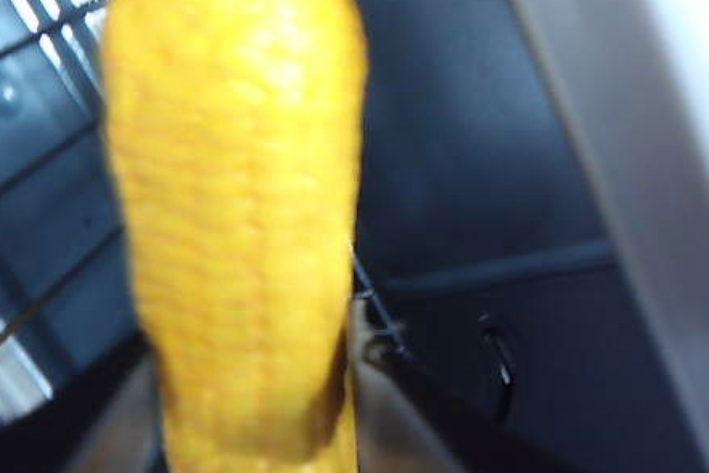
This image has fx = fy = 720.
(1) To center the gripper's aim on the corn at x=238, y=209, which vertical direction in the camera picture?
[a] up
[b] down
Solution: [a] up
(2) I'd like the distance from the camera to the corn at x=238, y=209. Round it.
Solution: 4 inches
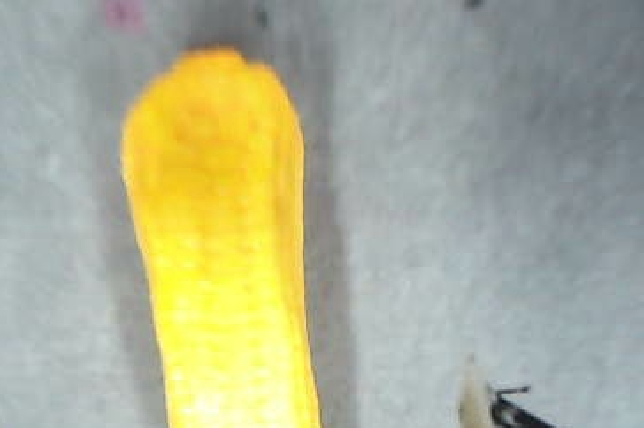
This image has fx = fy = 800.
(3) I'd like the distance from the camera to the corn at x=223, y=379.
[a] 4 inches
[b] 7 inches
Solution: [b] 7 inches
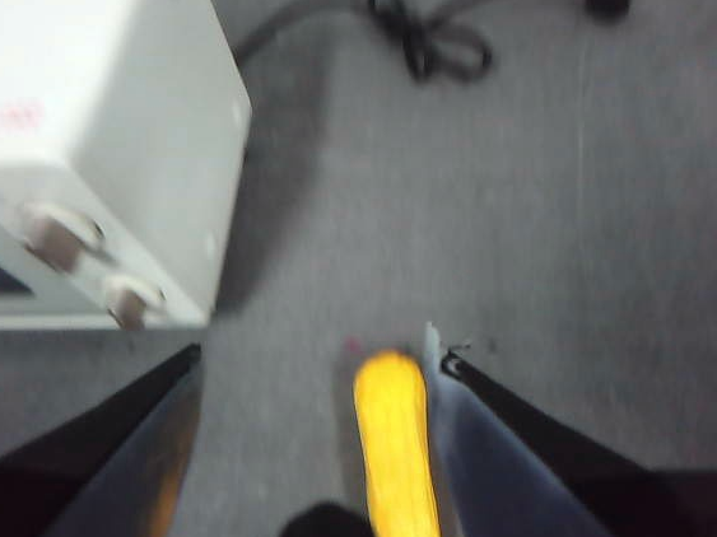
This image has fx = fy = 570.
(4) I'd like the distance from the camera to the oven at x=41, y=110.
[a] 10 inches
[b] 6 inches
Solution: [a] 10 inches
